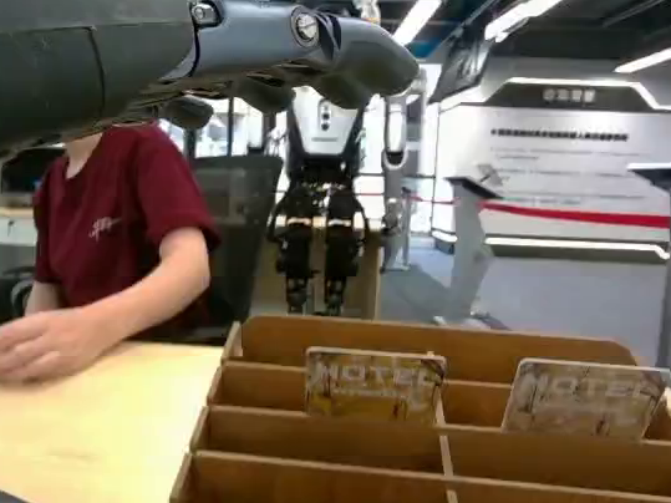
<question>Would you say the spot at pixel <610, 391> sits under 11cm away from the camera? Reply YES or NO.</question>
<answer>NO</answer>
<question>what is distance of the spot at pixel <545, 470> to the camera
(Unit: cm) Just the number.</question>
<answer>21.8</answer>
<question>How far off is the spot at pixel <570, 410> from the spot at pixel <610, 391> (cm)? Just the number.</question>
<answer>1.6</answer>
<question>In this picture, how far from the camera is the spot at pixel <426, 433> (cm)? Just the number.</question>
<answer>21.8</answer>
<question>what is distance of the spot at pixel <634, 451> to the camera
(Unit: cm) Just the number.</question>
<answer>21.5</answer>
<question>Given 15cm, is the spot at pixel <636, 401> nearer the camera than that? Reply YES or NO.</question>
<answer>NO</answer>
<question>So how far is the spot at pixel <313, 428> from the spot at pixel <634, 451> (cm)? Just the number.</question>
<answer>12.2</answer>
